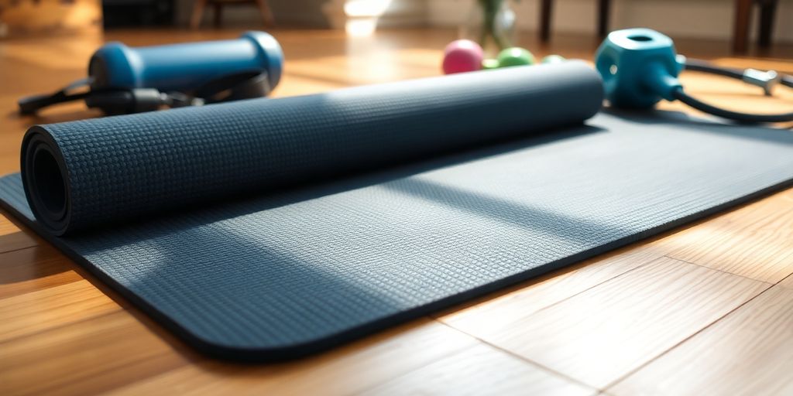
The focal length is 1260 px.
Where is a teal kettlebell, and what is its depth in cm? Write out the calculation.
Pixel: (637, 67)
Opposite edges: (598, 48), (679, 87)
Size in pixels = √((679 − 598)² + (87 − 48)²) = 90 px
Real size ≈ 11.6 cm
Depth = focal length × real size ÷ size in pixels = 1260 × 11.6 ÷ 90 = 162.4 cm
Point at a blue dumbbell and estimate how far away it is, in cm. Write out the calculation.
Pixel: (185, 63)
Opposite edges: (88, 71), (282, 54)
Size in pixels = √((282 − 88)² + (71 − 54)²) = 195 px
Real size ≈ 26.7 cm
Depth = focal length × real size ÷ size in pixels = 1260 × 26.7 ÷ 195 = 172.5 cm
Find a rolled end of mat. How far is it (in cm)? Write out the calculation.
Pixel: (287, 141)
Opposite edges: (25, 185), (600, 90)
Size in pixels = √((600 − 25)² + (185 − 90)²) = 583 px
Real size ≈ 57.3 cm
Depth = focal length × real size ÷ size in pixels = 1260 × 57.3 ÷ 583 = 123.8 cm
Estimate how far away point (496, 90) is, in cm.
142.2
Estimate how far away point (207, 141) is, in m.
1.196
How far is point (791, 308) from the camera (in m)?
1.002
